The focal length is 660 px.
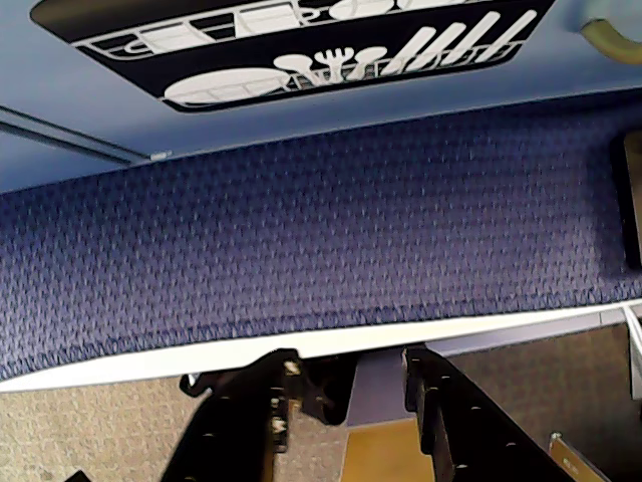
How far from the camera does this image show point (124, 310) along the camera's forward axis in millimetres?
362

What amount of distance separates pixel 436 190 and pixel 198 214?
0.423 feet

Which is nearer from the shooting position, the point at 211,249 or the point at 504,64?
the point at 504,64

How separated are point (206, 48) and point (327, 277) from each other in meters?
0.176

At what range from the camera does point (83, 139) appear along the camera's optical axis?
283 mm

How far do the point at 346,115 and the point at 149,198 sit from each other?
0.118 meters

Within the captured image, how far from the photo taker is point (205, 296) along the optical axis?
0.360 metres

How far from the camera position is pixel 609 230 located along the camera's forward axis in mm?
354

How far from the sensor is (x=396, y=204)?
1.156ft

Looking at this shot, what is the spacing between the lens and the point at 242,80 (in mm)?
242

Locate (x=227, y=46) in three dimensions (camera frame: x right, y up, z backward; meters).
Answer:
(-0.037, 0.060, -0.206)

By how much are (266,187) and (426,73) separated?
4.67 inches

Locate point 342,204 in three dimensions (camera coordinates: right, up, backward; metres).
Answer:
(-0.001, 0.018, -0.352)

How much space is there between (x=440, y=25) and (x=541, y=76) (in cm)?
10.2

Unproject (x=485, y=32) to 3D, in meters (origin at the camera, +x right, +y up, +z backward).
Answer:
(0.050, 0.073, -0.230)

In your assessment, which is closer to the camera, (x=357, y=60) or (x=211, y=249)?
(x=357, y=60)

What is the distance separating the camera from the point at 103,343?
36.5 cm

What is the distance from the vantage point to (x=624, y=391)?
0.740 meters

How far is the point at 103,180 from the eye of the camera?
0.353 m

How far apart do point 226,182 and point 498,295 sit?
16.0 cm
